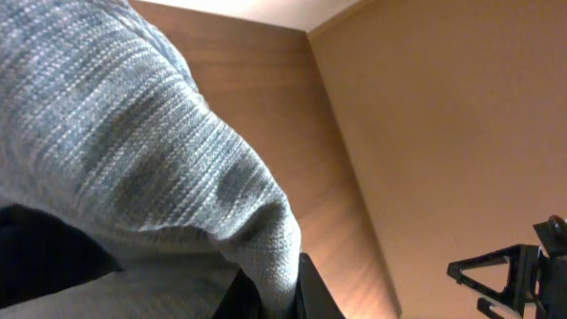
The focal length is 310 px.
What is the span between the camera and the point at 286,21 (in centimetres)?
72.4

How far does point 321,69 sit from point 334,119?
142 mm

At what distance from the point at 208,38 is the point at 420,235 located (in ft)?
2.195

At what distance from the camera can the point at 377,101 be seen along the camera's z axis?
2.538ft

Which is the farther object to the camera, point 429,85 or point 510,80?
point 429,85

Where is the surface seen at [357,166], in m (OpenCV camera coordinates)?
(0.198, 0.019, 0.832)

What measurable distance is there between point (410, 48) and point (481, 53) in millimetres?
143

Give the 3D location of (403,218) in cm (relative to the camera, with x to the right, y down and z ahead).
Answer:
(30.7, 15.1, 79.5)

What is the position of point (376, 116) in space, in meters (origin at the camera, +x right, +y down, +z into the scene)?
(0.234, -0.109, 0.782)

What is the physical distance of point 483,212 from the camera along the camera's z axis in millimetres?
698

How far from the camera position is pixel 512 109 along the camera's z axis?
2.080 ft

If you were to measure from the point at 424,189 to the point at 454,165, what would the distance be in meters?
0.090

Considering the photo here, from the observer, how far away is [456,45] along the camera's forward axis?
0.663 metres

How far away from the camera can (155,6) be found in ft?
1.574

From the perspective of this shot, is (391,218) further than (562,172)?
Yes

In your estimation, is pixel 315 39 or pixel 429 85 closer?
pixel 429 85

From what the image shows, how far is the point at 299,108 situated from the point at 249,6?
0.777 feet

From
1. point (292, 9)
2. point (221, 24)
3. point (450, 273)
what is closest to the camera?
point (450, 273)

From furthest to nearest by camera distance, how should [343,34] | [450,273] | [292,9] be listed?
[343,34] → [292,9] → [450,273]

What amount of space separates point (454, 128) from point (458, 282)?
45.9cm

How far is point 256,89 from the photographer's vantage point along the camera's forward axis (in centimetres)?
61.4

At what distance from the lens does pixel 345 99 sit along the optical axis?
0.818 metres

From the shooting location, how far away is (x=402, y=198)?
0.785 meters
